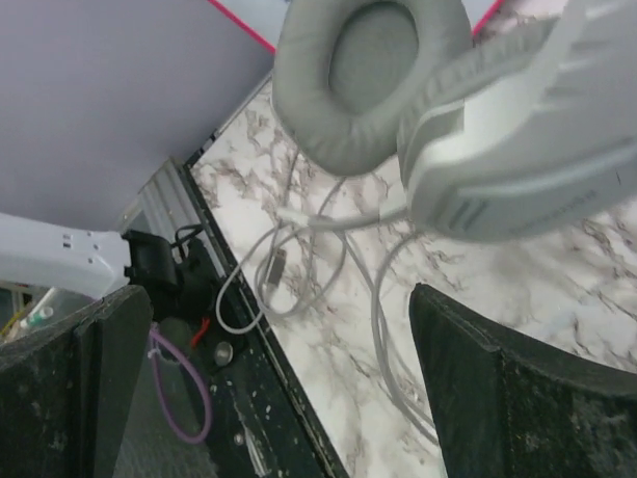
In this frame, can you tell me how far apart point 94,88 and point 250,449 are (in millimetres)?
532

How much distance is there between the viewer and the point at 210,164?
702 millimetres

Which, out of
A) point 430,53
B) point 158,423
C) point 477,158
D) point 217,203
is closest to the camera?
point 477,158

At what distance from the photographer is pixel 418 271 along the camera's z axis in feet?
1.502

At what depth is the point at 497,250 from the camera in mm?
422

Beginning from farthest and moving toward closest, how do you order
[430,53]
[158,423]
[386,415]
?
[158,423] → [386,415] → [430,53]

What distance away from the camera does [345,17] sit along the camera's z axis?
0.713ft

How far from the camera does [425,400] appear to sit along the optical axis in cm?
41.4

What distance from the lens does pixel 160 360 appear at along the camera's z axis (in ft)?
2.025

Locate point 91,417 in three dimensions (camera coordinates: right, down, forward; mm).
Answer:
(-54, 43, 104)

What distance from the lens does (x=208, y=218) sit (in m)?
0.663

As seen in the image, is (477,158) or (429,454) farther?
(429,454)

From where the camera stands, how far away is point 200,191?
69.7 cm

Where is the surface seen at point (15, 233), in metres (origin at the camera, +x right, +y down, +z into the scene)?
(-0.281, -0.005, 0.399)

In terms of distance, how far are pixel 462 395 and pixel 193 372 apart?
39.9 centimetres

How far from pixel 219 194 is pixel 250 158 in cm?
7.2

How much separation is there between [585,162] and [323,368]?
0.376 m

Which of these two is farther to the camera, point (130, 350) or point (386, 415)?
point (386, 415)

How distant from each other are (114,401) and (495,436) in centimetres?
9.3

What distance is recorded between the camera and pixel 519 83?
14.9 cm

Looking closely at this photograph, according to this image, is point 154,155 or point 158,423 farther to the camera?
point 154,155

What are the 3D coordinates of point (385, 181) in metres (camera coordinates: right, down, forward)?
(0.074, -0.065, 0.513)

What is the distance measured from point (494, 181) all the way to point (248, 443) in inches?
17.29
